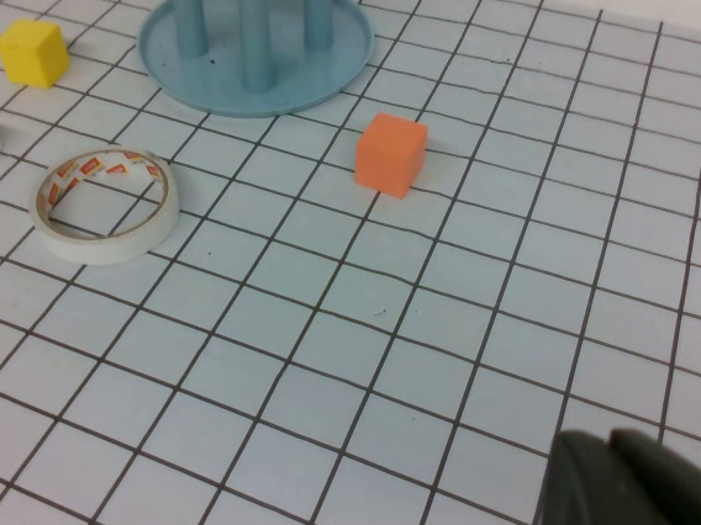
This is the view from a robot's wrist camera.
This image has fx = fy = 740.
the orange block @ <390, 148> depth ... 0.474 m
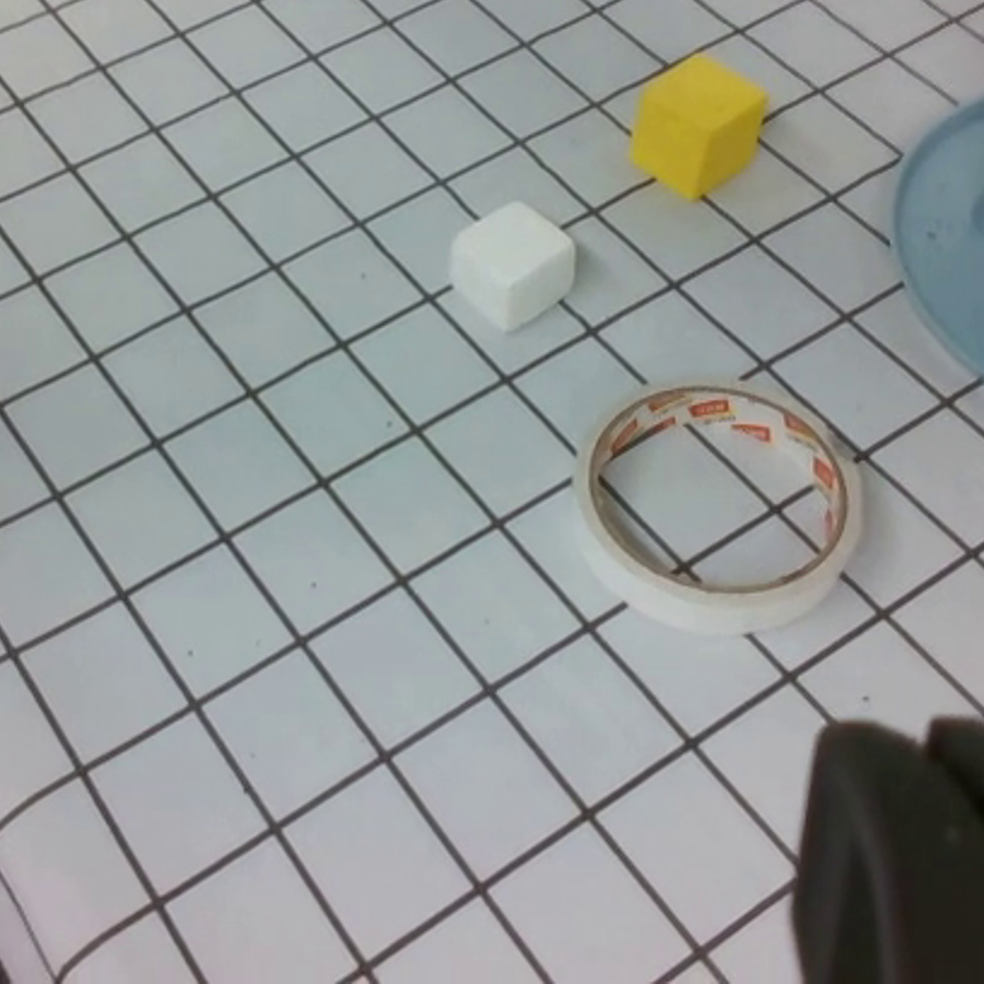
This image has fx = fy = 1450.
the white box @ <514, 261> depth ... 0.526 m
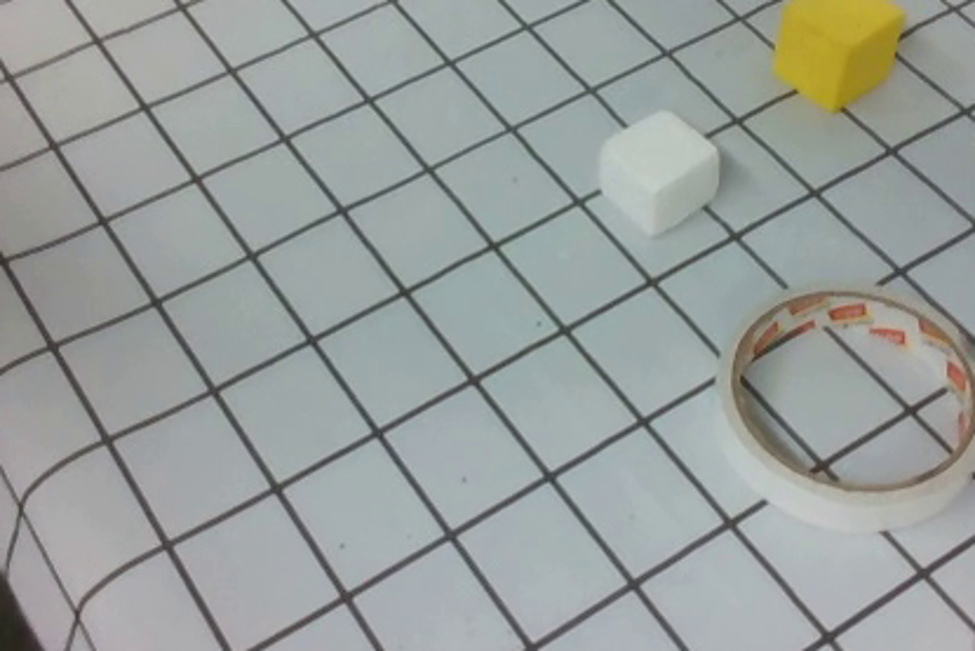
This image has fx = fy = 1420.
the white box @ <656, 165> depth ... 0.530 m
